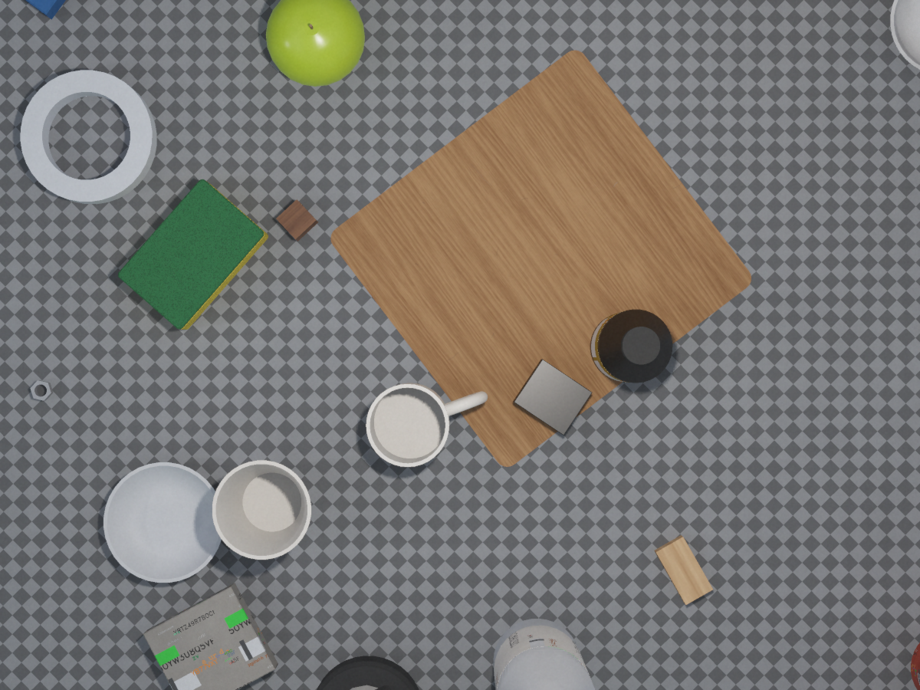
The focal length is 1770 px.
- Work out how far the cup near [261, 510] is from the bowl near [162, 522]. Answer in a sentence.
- The straight-line distance between the cup near [261, 510] and the bowl near [162, 522] is 0.09 meters.
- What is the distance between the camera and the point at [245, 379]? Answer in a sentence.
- The range from the camera to the point at [245, 379] is 1.54 meters.
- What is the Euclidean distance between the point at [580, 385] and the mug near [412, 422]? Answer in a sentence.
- A string stretched from the point at [580, 385] to the mug near [412, 422] would measure 0.15 meters.
